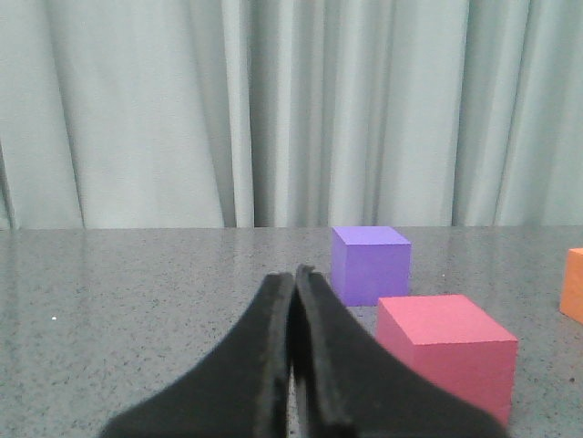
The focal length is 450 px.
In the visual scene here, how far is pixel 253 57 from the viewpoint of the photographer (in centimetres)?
63.9

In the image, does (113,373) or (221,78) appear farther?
(221,78)

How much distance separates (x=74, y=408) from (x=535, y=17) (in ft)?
2.332

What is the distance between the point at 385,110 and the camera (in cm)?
68.2

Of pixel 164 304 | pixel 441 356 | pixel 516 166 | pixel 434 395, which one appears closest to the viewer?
pixel 434 395

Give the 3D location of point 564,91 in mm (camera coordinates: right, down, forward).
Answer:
(414, -163, 686)

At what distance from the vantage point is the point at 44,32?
58.7 cm

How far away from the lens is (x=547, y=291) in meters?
0.459

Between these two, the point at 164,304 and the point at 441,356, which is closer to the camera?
the point at 441,356

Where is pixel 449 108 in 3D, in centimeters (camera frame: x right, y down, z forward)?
(22.9, -13.2, 65.3)

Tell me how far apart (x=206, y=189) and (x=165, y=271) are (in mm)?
192

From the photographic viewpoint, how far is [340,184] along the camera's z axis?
0.680 metres

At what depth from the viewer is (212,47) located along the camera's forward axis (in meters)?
0.628

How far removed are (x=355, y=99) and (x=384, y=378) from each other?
2.001ft

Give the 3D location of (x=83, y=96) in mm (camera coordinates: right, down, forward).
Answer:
(-286, -140, 617)

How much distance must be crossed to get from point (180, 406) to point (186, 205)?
0.611m

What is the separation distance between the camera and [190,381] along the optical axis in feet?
0.223

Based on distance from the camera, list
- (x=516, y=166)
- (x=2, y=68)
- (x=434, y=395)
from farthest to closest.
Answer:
(x=516, y=166) > (x=2, y=68) > (x=434, y=395)

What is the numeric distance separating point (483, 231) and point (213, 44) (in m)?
0.479

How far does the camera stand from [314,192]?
0.706 meters

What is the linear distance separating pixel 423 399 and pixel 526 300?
1.416ft

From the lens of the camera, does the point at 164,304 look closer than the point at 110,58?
Yes

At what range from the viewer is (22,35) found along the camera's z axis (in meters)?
0.577
